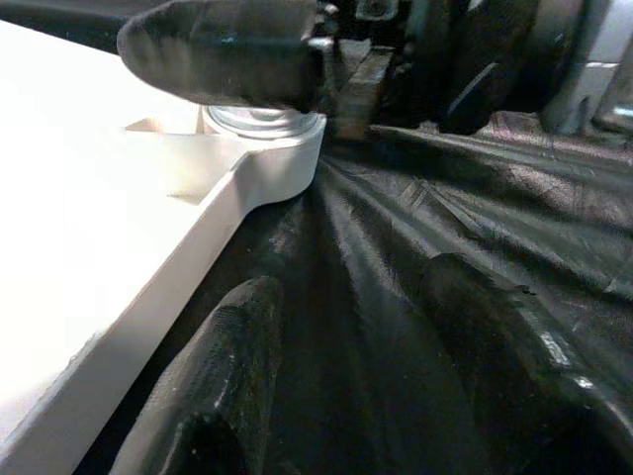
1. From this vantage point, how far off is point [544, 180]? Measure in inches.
The camera is 7 in from point [544, 180].
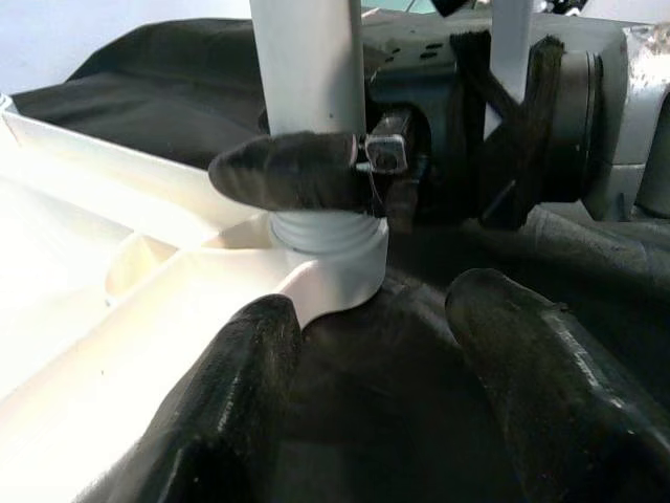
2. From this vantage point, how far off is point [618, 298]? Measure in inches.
The camera is 7 in from point [618, 298].
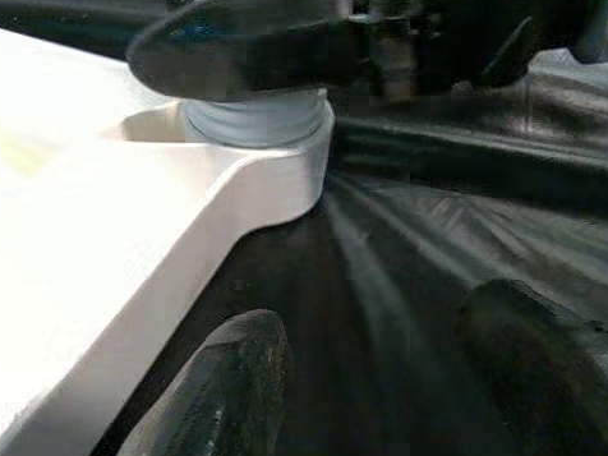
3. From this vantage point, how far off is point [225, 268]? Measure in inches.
The camera is 6 in from point [225, 268].
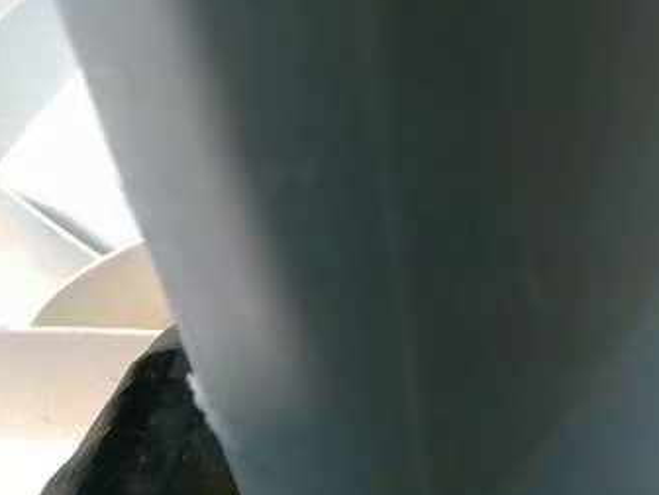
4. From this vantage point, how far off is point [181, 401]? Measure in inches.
The camera is 3 in from point [181, 401].
